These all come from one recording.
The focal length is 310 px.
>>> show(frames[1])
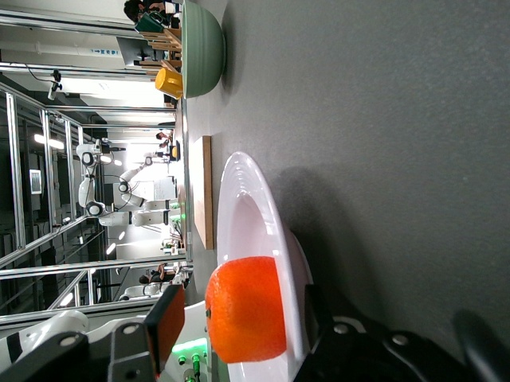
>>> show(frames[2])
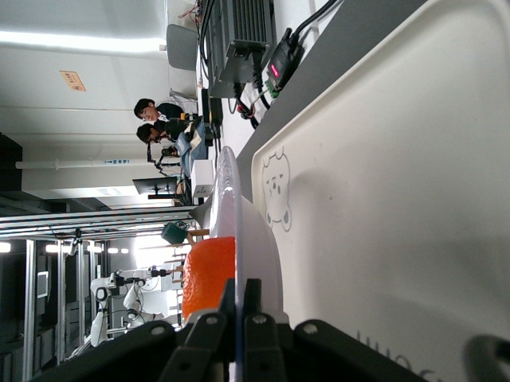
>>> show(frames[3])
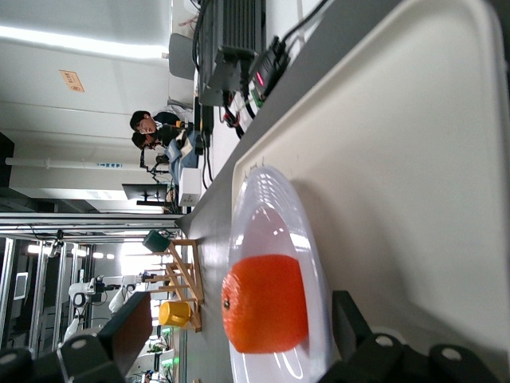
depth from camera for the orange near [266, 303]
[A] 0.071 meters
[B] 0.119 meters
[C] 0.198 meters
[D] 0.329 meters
[C]

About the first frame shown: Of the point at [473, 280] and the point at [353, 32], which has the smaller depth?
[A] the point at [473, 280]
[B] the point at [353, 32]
[A]

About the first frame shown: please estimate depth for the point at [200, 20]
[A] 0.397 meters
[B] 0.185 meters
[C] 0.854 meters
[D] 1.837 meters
[A]

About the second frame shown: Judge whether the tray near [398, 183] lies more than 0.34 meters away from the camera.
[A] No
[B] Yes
[A]

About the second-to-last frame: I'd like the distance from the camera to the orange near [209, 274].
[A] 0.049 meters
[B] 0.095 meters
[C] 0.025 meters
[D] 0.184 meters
[D]

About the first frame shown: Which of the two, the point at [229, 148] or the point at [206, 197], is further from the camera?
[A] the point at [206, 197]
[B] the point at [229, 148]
[A]

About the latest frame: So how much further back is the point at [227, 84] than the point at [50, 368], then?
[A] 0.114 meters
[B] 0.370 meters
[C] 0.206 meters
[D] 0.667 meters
[B]

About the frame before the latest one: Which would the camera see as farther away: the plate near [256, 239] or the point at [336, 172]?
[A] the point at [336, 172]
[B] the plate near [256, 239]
[A]

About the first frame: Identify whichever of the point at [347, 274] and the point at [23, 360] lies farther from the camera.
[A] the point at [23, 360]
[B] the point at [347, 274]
[B]

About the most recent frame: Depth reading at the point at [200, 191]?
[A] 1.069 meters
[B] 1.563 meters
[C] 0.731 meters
[A]

